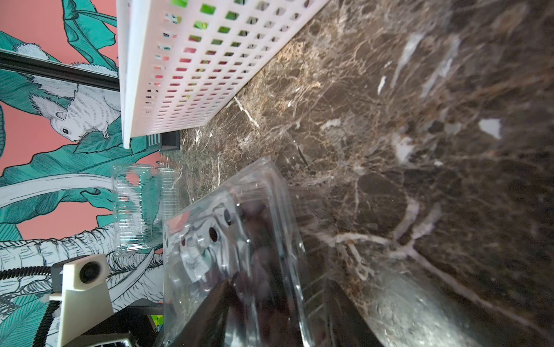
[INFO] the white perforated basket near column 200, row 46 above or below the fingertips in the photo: above
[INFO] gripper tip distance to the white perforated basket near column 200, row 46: 5.4 in
